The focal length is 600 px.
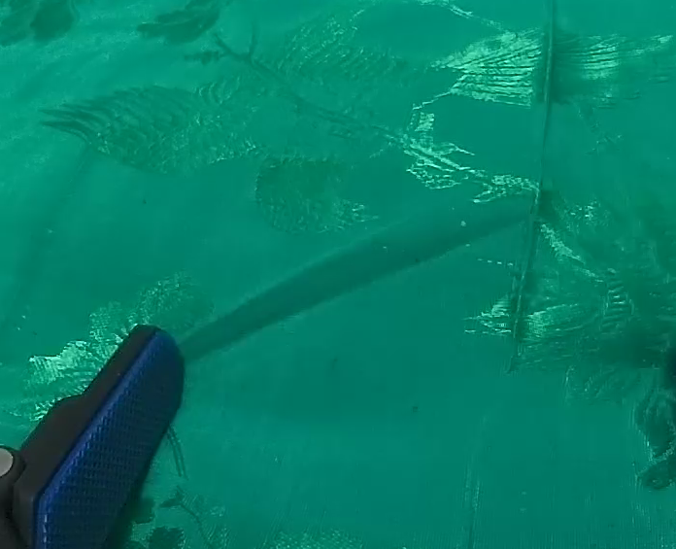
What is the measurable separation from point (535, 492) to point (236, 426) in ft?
0.169

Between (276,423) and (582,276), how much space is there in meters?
0.064

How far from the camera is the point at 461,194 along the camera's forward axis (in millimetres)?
128

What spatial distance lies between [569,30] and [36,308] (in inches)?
6.41

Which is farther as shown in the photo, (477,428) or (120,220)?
(120,220)

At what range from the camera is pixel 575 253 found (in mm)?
114

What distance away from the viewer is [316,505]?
9.4 cm

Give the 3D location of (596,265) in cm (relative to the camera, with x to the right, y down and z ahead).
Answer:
(5.1, -0.1, 11.2)

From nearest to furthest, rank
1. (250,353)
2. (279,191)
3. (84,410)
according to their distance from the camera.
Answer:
(84,410) → (250,353) → (279,191)

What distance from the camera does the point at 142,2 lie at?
0.203 m

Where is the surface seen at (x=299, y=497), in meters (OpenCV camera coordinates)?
(-0.007, 0.037, 0.095)

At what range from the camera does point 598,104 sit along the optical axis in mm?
138

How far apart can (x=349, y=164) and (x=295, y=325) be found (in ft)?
0.142

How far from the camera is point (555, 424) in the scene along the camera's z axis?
9.5 cm

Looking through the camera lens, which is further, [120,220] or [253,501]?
[120,220]

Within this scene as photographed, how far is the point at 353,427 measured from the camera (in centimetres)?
10.1

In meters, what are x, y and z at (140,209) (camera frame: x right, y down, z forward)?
(-0.047, -0.014, 0.138)

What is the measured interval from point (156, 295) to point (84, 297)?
0.060 feet

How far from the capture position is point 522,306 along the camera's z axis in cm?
11.0

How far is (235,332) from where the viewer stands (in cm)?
11.5

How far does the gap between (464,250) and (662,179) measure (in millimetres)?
50

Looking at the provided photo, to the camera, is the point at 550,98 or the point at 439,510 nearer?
the point at 439,510

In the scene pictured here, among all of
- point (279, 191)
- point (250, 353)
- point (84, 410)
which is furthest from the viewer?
point (279, 191)
